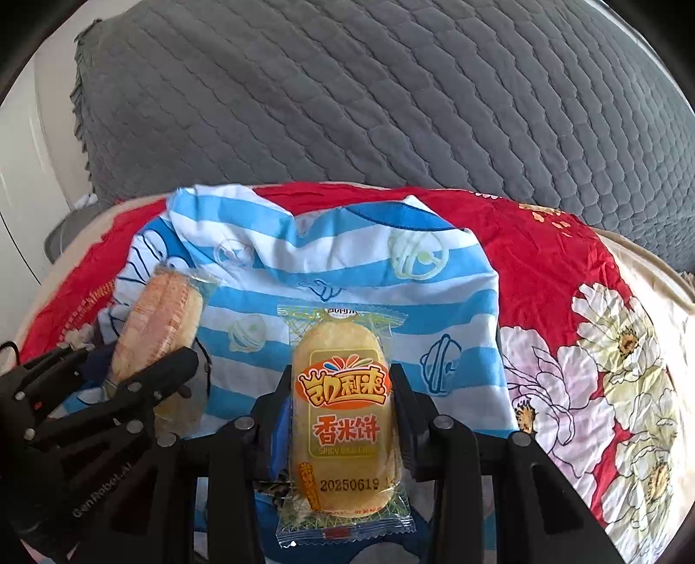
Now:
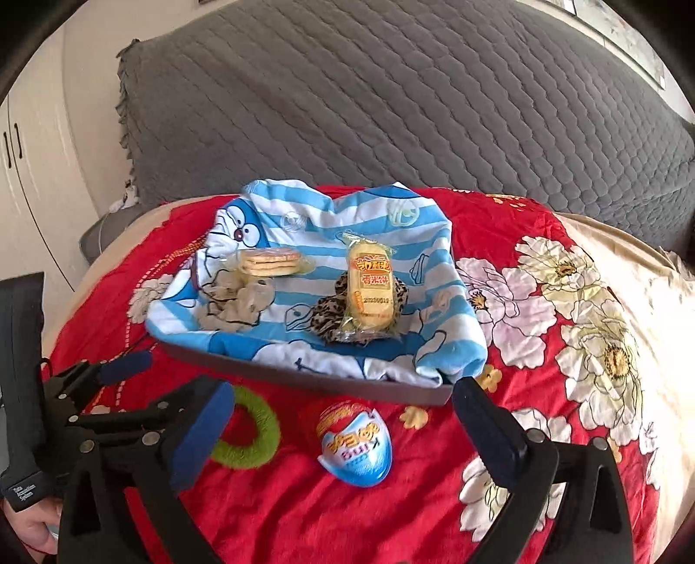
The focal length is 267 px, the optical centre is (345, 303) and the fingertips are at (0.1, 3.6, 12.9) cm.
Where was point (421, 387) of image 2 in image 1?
out of view
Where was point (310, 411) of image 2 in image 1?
out of view
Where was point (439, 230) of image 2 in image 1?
[480, 290]
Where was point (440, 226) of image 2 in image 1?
[481, 281]
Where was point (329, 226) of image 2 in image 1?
[287, 270]
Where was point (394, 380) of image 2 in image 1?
out of view
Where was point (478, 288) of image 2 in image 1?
[525, 393]
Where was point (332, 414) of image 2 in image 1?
out of view
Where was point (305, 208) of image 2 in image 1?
[249, 236]
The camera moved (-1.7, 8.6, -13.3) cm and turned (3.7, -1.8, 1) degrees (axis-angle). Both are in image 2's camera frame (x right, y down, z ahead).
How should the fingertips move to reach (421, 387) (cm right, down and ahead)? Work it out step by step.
In image 1: out of view, so can't triangulate
Depth: about 17.7 cm
Right of the camera: about 5.3 cm
Down from the camera: about 6.0 cm
From the fingertips = (right, down, depth) - fingertips = (5.3, 6.0, 17.7) - (0.1, 3.6, 12.9) = (5.2, 2.4, 4.8) cm
Would closing now pinch that exact spot? no
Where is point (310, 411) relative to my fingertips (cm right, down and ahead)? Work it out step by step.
In image 1: out of view, so can't triangulate
Depth: about 18.4 cm
Right of the camera: about -2.6 cm
Down from the camera: about 8.0 cm
From the fingertips = (right, down, depth) - fingertips = (-2.6, 8.0, 18.4) - (0.1, 3.6, 12.9) = (-2.7, 4.4, 5.5) cm
Would closing now pinch that exact spot? no
